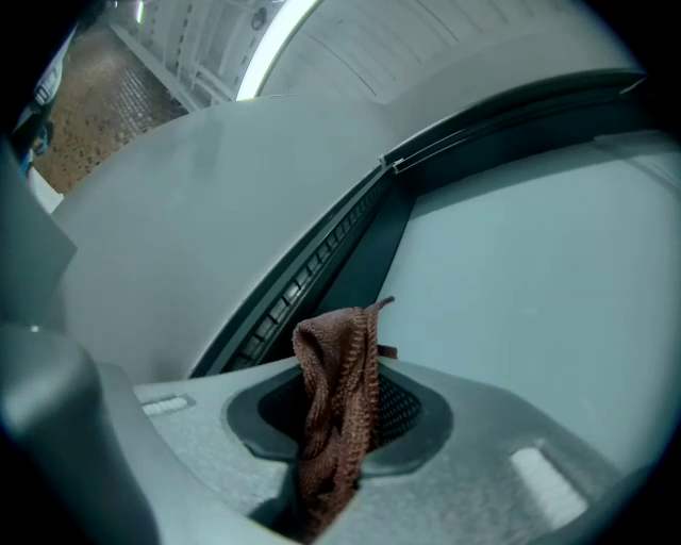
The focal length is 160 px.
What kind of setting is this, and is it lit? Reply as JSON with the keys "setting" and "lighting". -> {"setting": "indoors", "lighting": "bright strip light overhead"}
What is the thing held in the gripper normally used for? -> It is a cloth, normally used for wiping or drying surfaces.
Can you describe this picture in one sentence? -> A gripper holds a bunched-up brown cloth in front of smooth grey and pale surfaces with a dark slatted strip between them, with a bright light overhead.
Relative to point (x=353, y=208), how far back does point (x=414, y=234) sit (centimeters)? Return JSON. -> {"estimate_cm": 5.2}
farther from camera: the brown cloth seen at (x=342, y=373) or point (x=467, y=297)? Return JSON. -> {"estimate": "point (x=467, y=297)"}
